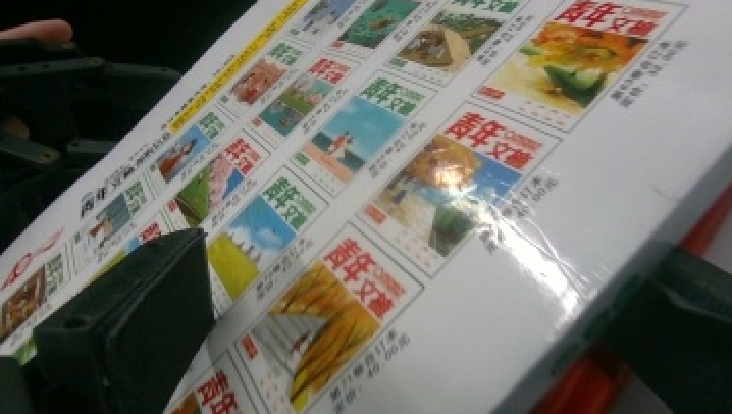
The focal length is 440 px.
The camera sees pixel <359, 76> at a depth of 5.4 inches.
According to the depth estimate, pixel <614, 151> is 3.0 inches from the camera.
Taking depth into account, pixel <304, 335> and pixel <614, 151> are 2.6 inches apart.
